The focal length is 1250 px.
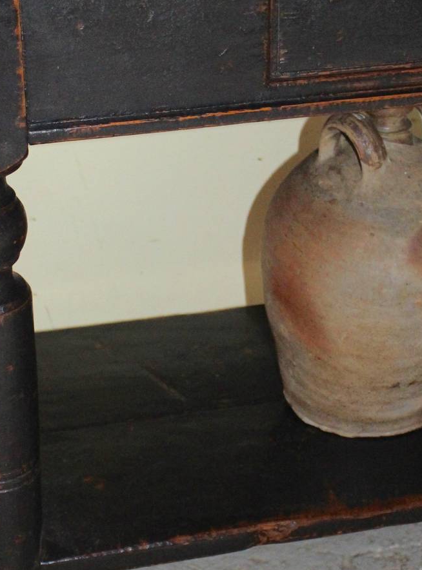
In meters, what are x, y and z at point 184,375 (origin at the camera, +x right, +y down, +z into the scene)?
(-0.03, 0.10, 1.38)

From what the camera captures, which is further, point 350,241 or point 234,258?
point 234,258

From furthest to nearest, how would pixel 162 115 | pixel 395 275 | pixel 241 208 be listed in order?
pixel 241 208, pixel 395 275, pixel 162 115

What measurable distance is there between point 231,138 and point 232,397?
310 mm

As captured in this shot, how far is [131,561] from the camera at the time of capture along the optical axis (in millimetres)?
1111

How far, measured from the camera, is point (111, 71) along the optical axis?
0.86 meters

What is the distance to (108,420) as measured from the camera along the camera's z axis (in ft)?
4.26

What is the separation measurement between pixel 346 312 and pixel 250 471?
0.59 ft

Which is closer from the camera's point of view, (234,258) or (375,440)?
(375,440)

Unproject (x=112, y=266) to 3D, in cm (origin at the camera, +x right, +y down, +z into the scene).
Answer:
(-12, -2, 150)

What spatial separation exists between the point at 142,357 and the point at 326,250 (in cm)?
31

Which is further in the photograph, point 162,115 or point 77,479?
point 77,479

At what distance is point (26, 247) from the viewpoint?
1451 millimetres

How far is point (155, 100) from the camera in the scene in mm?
879

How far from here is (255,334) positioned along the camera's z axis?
1.46 metres

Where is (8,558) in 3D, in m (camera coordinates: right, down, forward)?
(-0.17, 0.22, 1.03)

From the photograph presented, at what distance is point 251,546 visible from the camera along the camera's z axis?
1160 mm

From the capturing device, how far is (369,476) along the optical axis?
1213mm

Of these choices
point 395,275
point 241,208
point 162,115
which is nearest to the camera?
point 162,115

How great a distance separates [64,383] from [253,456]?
0.25 meters

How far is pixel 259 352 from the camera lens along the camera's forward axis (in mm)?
1422

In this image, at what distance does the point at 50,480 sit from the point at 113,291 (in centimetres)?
36

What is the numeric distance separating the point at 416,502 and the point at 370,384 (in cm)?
13
